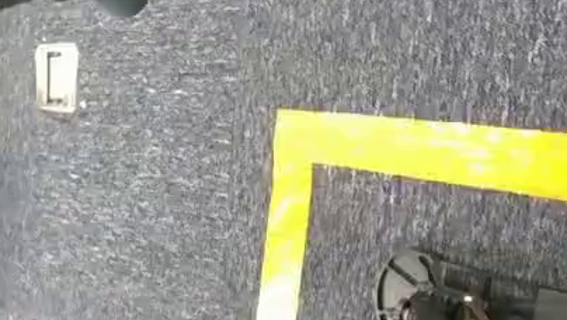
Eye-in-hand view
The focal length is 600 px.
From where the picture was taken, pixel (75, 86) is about 39.2 inches away.
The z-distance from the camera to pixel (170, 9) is 34.1 inches.
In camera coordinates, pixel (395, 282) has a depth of 25.4 inches.
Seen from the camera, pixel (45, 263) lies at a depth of 41.2 inches.
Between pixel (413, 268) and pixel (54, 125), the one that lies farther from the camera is pixel (54, 125).
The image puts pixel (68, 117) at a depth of 39.8 inches.
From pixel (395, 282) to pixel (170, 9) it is 19.6 inches.
